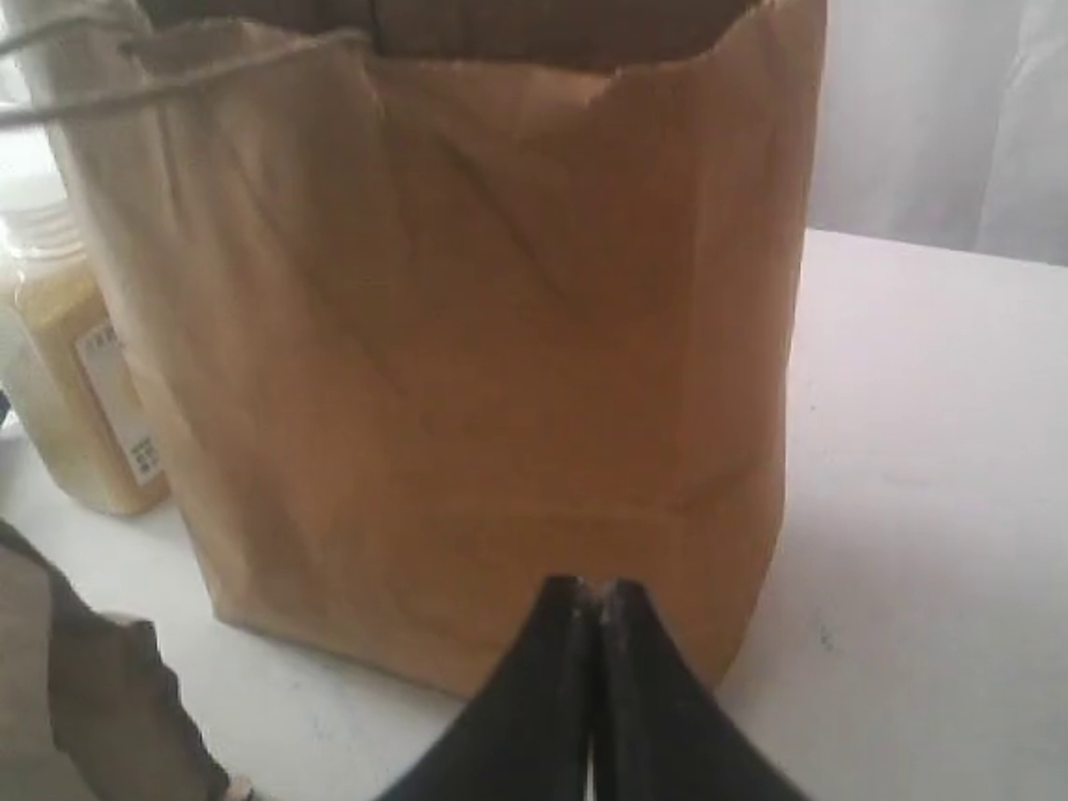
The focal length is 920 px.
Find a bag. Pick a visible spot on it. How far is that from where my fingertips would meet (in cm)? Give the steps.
Where the fingertips would meet: at (591, 646), depth ≈ 12.0 cm
Bag: at (451, 350), depth ≈ 23.7 cm
Forward = object depth − fingertip depth = 23.7 − 12.0 = 11.7 cm
Right of the fingertips ≈ -3.7 cm
Down from the fingertips ≈ -4.5 cm
Straight-line distance = √(forward² + right² + down²) = √(11.7² + (-3.7)² + (-4.5)²) = 13.1 cm
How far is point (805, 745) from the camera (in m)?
0.35
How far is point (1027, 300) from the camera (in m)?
0.59
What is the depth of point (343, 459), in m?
0.28
